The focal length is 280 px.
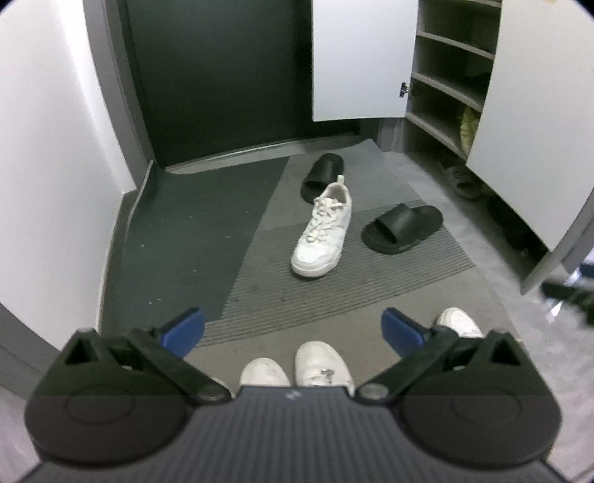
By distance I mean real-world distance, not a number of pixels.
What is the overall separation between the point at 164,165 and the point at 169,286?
0.619 m

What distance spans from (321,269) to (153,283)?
436 mm

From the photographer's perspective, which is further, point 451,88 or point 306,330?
point 451,88

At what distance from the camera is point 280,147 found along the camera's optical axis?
1.094 m

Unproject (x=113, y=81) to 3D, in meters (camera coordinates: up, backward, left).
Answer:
(0.482, -0.563, 0.534)

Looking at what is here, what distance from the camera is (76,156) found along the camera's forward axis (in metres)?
0.527

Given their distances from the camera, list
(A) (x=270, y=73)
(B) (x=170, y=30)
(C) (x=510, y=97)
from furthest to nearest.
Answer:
(A) (x=270, y=73) > (B) (x=170, y=30) > (C) (x=510, y=97)

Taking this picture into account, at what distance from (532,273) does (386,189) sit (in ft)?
1.844

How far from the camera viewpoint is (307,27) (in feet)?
2.592

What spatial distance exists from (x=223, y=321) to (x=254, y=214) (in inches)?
13.84

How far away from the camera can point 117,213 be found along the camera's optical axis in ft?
2.544

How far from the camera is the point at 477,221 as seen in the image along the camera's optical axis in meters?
0.801

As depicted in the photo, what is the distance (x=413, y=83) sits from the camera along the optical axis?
0.848 meters

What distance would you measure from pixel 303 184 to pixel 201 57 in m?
0.605

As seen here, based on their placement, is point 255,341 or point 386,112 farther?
point 386,112

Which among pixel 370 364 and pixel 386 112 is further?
pixel 386 112

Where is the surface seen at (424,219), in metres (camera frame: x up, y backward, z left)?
(0.082, -0.750, -0.377)

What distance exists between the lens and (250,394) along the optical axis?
0.061 m

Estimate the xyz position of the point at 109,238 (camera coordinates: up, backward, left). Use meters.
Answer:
(0.026, -0.687, 0.558)

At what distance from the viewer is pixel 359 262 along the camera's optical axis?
0.689 m

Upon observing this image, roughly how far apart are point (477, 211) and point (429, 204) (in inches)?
7.93

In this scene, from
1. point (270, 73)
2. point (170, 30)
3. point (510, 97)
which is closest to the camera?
point (510, 97)

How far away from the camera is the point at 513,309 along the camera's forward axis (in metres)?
0.571
